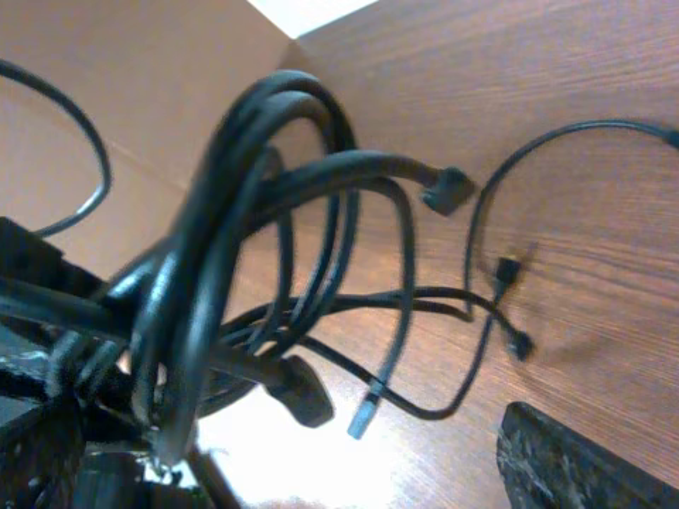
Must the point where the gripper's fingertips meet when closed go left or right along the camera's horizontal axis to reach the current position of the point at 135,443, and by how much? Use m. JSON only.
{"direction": "left", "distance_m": 0.040}

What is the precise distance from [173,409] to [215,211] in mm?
41

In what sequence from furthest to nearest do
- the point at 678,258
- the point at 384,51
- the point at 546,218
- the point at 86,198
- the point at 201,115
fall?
the point at 201,115 → the point at 86,198 → the point at 384,51 → the point at 546,218 → the point at 678,258

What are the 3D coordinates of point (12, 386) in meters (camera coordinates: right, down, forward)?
(-0.080, 0.032, 0.104)

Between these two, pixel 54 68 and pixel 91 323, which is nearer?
pixel 91 323

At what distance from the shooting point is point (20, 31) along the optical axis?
2.382ft

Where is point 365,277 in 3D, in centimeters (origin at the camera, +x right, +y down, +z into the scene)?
(2.6, 2.4, 48.4)

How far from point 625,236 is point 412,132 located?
27.8 cm

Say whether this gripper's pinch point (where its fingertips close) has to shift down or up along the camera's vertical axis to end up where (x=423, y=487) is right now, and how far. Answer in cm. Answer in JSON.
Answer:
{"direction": "down", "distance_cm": 13.3}

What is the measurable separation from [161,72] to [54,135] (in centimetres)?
23.5

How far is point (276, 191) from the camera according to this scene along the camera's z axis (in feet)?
0.280

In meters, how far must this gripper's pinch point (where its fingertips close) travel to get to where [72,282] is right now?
0.122

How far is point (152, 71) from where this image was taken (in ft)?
2.814

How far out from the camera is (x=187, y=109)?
2.977ft

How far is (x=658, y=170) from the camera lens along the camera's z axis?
32.7 centimetres

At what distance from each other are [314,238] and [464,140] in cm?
21.5

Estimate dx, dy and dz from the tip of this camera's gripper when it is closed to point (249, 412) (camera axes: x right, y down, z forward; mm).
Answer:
(-94, 146, 425)

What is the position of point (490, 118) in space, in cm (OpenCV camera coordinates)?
(14.6, -13.3, 46.3)

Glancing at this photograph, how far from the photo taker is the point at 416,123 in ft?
1.787

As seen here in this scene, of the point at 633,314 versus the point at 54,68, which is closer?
the point at 633,314

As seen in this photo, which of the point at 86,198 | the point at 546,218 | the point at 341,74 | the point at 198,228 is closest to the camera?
the point at 198,228

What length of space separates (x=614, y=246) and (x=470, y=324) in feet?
0.367

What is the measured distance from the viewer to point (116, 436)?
0.107 meters

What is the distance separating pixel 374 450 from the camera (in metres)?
0.380

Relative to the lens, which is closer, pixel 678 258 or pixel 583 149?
pixel 678 258

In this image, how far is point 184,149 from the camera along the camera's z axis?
3.014ft

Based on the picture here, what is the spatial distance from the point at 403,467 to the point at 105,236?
742mm
